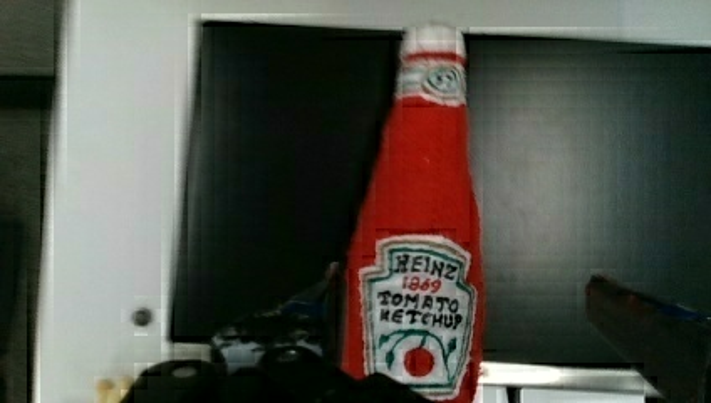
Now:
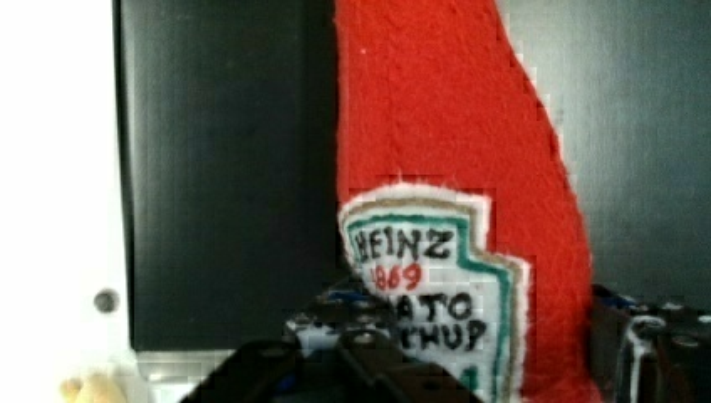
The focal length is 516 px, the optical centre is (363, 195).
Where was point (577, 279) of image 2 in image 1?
moved
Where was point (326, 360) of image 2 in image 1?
on the gripper
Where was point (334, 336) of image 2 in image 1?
on the gripper
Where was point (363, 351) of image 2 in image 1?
on the gripper
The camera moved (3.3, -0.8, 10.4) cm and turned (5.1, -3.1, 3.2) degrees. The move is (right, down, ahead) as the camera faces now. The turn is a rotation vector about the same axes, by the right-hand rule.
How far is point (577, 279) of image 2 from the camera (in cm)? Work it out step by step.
In image 1: it moved, so can't triangulate
Estimated depth ≈ 13.7 cm
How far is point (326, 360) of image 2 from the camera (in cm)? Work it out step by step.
In image 1: it moves with the camera, so can't triangulate
Estimated depth ≈ 11.0 cm
